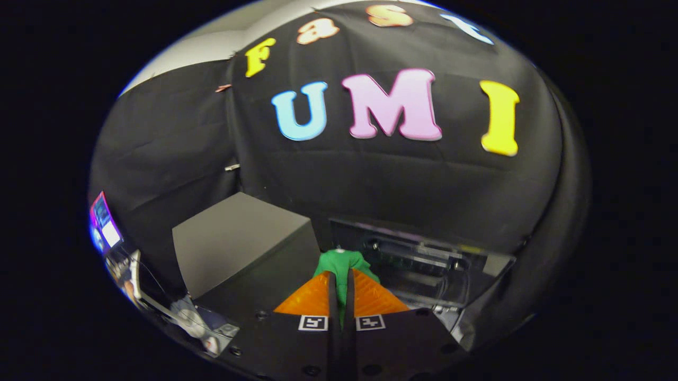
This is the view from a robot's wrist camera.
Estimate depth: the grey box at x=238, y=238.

Approx. 29.8 cm.

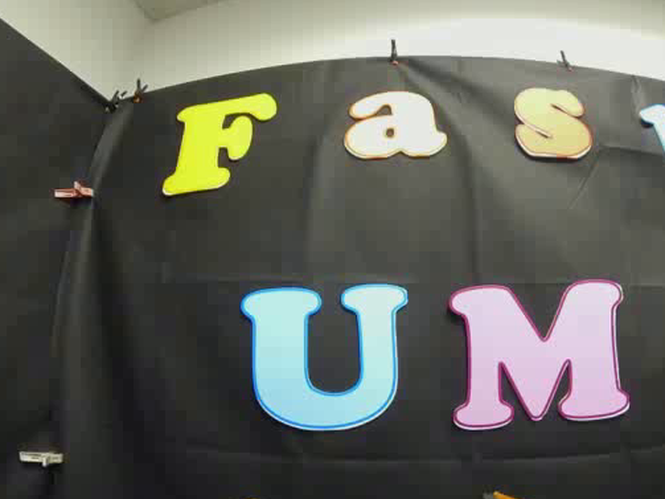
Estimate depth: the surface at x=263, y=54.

Approx. 132.1 cm.

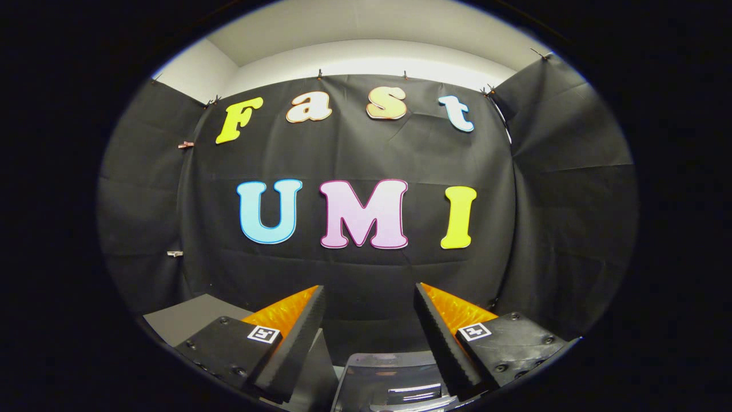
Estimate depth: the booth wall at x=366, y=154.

Approx. 53.9 cm.

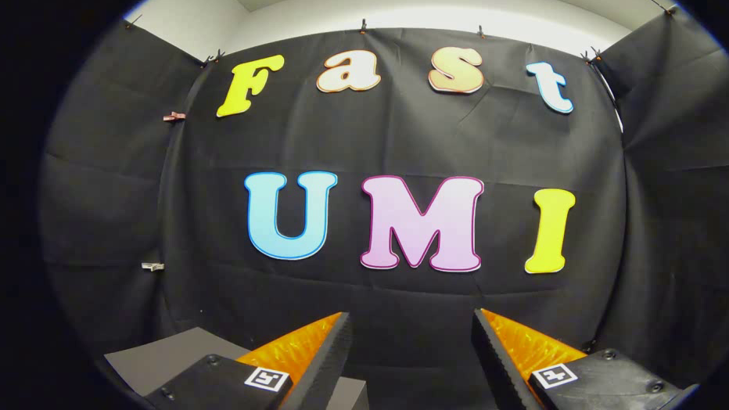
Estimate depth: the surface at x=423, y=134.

Approx. 53.5 cm.

